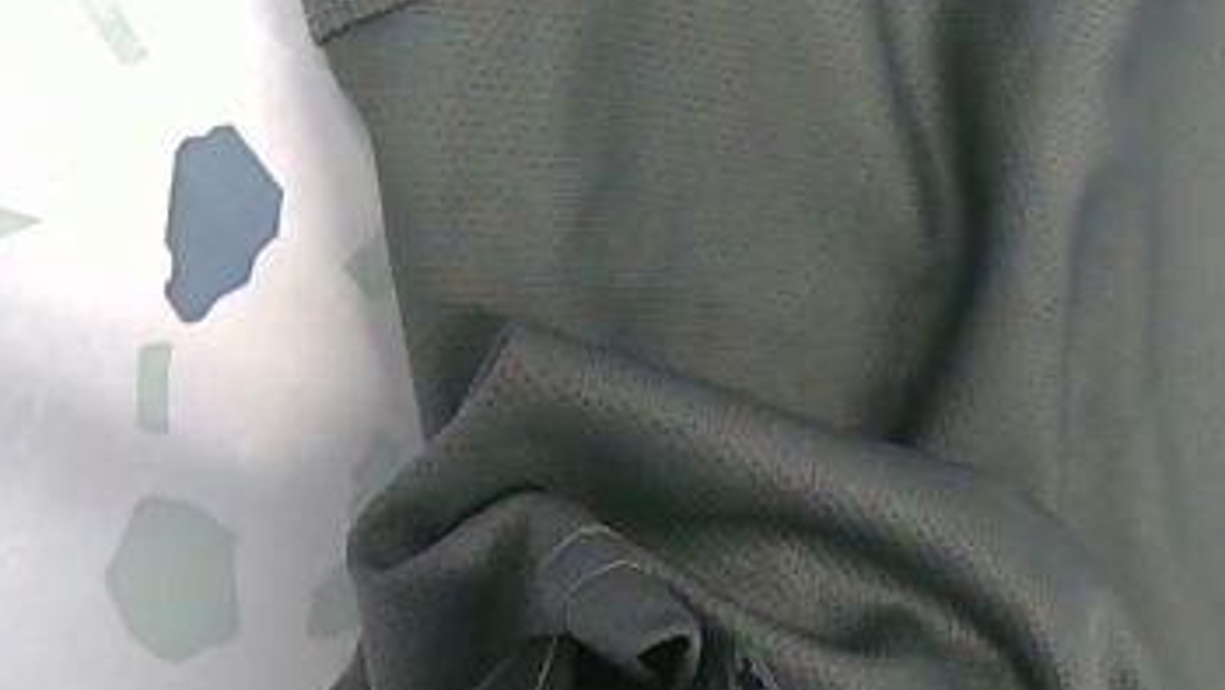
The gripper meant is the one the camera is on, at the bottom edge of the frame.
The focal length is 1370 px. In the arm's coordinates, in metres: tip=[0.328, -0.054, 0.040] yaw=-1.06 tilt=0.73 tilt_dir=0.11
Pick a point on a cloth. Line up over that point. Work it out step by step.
Cloth: pixel (1093, 134)
Spot straight below the gripper: (640, 670)
Error right in the picture: about 0.062 m
Error up in the picture: about 0.058 m
Picture right, in the arm's axes = (cos(yaw), sin(yaw)) = (cos(-1.06), sin(-1.06)) = (0.489, -0.872)
Picture up, in the arm's axes = (-sin(yaw), cos(yaw)) = (0.872, 0.489)
Move = error right * picture right + error up * picture up = 0.062 * (0.489, -0.872) + 0.058 * (0.872, 0.489) = (0.081, -0.026) m
Target = tip + move = (0.328, -0.054) + (0.081, -0.026) = (0.409, -0.080) m
Length of the move = sqrt(0.081^2 + (-0.026)^2) = 0.085 m
Lined up to begin with (within 0.02 m)? 0.085 >= 0.02, so no
